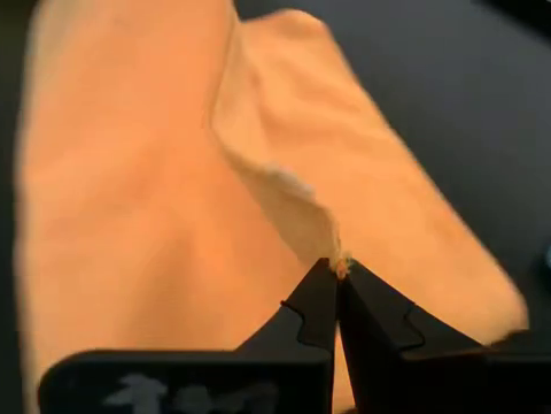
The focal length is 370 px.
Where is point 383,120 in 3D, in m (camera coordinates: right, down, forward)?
(0.076, -0.060, 0.256)

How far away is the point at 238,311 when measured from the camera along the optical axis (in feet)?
0.568

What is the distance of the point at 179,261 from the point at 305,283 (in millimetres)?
114

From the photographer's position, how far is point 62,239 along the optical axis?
0.190 meters

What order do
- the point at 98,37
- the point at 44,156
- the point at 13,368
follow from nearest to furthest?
the point at 13,368 < the point at 44,156 < the point at 98,37

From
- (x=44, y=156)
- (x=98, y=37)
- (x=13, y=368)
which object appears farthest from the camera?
(x=98, y=37)

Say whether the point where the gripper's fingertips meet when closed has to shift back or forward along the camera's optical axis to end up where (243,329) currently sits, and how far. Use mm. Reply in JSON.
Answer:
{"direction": "forward", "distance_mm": 60}

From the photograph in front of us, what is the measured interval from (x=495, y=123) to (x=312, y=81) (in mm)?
136

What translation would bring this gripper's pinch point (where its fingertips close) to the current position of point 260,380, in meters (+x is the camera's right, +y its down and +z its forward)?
(-0.019, -0.003, -0.073)

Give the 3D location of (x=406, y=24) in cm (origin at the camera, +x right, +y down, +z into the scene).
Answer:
(12.2, -16.8, 33.7)

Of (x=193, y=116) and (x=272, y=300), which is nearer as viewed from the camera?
(x=272, y=300)

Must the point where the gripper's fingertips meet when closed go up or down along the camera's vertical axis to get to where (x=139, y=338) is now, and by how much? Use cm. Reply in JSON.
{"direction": "down", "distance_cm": 3.8}

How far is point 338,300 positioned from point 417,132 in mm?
203

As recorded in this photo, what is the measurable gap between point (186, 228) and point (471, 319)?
14.9 centimetres

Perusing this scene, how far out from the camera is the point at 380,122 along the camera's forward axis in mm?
251

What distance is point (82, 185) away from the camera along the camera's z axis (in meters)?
0.207

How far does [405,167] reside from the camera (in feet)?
0.752

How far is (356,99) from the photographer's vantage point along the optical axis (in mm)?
262

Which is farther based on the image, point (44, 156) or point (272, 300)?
point (44, 156)

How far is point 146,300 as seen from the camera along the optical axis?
17.3 centimetres

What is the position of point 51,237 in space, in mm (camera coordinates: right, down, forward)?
(-111, 15, 191)

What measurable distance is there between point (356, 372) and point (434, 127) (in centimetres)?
21.7

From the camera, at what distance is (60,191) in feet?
0.673

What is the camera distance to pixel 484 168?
0.232 metres

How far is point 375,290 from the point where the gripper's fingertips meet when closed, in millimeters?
28

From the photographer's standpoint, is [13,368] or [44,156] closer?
[13,368]
